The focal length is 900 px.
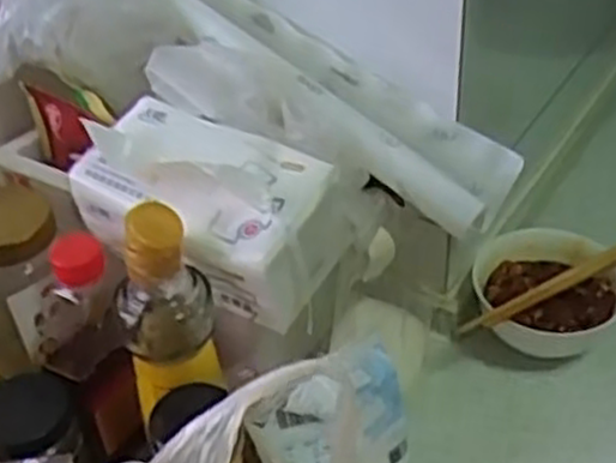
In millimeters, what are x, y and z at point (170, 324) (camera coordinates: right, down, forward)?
(-84, 57, 563)

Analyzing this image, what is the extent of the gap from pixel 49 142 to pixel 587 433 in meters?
0.490

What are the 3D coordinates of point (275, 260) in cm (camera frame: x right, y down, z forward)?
(-1.9, 1.8, 54.5)

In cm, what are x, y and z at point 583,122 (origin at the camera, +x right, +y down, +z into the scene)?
(31.3, -12.3, 100.8)

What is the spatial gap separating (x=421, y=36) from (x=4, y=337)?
15.28 inches

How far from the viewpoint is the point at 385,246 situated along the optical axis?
61.2 centimetres

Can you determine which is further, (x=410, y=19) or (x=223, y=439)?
(x=410, y=19)

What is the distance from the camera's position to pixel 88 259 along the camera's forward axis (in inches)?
23.51

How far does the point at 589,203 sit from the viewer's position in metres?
0.990

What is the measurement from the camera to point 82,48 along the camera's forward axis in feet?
2.193

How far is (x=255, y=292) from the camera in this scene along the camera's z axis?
1.828 feet

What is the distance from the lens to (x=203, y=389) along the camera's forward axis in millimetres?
584

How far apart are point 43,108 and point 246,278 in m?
0.289

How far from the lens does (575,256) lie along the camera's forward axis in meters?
0.780

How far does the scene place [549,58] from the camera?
1.108 m

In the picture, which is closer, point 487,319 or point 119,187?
point 119,187

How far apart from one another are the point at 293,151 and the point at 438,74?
208 mm

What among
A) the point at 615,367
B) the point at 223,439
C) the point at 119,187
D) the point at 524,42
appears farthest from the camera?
the point at 524,42

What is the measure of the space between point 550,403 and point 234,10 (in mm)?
400

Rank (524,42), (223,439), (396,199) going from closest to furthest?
(223,439) < (396,199) < (524,42)

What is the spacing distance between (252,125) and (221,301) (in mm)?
120

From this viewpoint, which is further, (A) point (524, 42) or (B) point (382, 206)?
(A) point (524, 42)

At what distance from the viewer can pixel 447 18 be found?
691 mm
